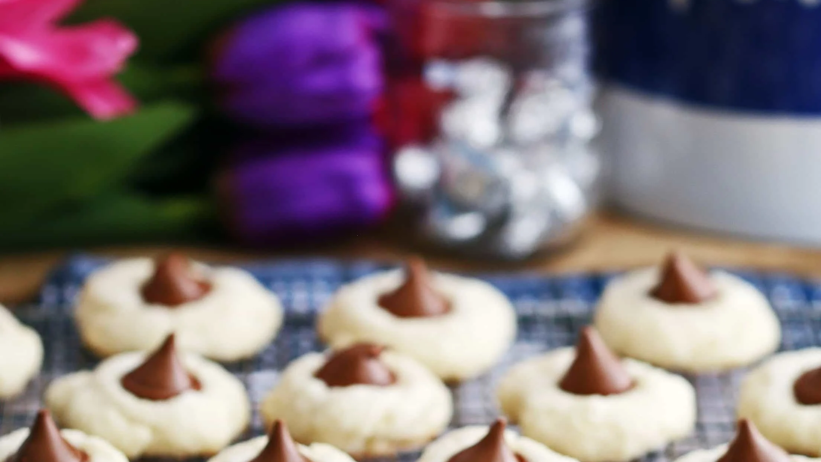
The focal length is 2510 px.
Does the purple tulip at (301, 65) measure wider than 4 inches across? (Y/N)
N
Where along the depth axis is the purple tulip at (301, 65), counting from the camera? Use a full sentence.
The distance between the camera and the purple tulip at (301, 65) comes out to 34.5 inches.
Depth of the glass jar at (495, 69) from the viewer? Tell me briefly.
The glass jar at (495, 69) sits 34.6 inches from the camera.
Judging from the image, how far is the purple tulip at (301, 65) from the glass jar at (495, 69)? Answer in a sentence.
The distance of the purple tulip at (301, 65) from the glass jar at (495, 69) is about 2.7 inches.
